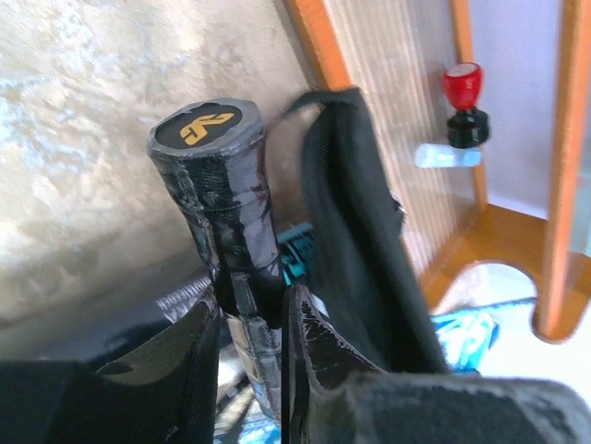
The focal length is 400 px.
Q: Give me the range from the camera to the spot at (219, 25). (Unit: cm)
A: 23.5
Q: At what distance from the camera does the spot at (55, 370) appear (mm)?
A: 33
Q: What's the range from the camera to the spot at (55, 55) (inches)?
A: 7.3
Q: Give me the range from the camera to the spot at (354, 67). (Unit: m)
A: 0.323
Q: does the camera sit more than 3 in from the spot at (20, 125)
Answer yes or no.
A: yes
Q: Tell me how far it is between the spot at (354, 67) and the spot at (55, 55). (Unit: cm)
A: 21.8
